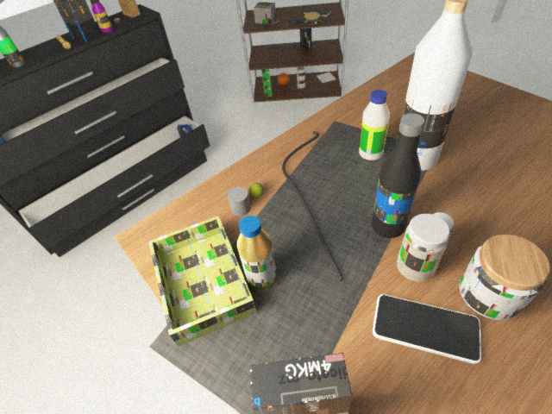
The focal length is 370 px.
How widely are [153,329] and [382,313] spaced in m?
1.079

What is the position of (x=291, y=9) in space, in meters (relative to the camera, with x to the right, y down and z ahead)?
(0.092, -1.141, 2.125)

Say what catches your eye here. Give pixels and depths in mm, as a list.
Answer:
- bottle (256, 254): 526 mm
- phone (428, 329): 533 mm
- cylinder (239, 201): 685 mm

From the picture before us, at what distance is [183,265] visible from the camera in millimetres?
650

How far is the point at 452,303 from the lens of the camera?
564mm

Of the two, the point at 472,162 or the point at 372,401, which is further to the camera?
the point at 472,162

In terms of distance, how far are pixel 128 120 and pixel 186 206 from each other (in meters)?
1.018

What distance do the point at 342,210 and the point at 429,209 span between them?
0.161 meters

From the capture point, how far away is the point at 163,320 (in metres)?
1.405

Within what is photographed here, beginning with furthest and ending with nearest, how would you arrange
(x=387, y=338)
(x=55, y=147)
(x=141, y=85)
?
(x=141, y=85) → (x=55, y=147) → (x=387, y=338)

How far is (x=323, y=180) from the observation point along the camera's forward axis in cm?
75.9

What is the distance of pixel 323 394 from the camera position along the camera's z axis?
0.342 metres

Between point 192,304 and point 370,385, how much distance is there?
0.294m

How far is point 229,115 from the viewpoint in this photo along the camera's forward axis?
2.251 m

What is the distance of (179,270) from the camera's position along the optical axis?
0.643 m

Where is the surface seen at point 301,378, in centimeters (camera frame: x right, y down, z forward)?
(2.4, 16.5, 35.3)

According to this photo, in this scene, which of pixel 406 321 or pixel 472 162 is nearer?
pixel 406 321

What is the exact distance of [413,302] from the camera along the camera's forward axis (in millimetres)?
562
